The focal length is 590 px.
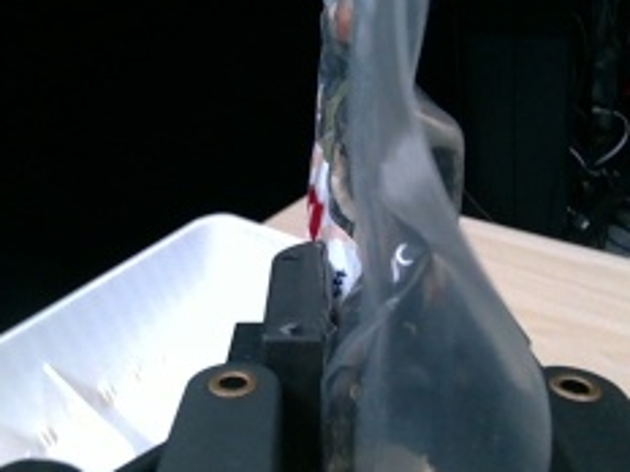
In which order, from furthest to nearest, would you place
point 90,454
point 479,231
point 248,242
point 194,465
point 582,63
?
1. point 582,63
2. point 479,231
3. point 248,242
4. point 90,454
5. point 194,465

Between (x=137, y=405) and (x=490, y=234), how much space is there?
1.103 ft

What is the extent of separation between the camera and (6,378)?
0.394 meters

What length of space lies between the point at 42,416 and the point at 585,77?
1.503 meters

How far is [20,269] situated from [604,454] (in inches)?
43.11

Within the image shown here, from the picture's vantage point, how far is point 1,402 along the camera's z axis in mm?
393

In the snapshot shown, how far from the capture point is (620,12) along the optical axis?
156.5 cm

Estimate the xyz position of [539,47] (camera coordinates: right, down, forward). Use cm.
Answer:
(47.1, -39.7, 125.1)

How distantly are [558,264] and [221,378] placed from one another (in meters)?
0.463

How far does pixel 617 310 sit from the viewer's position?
0.425 m

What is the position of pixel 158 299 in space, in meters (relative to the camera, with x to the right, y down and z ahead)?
(-0.123, 0.050, 0.464)

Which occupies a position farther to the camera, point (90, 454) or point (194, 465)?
point (90, 454)

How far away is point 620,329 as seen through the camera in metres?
0.408

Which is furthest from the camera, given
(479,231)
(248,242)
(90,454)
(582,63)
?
(582,63)

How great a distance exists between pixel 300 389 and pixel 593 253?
1.536 feet

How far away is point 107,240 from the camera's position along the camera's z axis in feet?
3.624

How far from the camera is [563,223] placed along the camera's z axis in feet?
4.708

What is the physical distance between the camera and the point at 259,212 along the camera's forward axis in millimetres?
1327

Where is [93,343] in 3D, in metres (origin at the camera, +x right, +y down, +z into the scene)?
(-0.163, 0.079, 0.432)

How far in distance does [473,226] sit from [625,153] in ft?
4.133

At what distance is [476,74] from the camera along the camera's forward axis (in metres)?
1.367

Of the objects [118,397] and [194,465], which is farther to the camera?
[118,397]
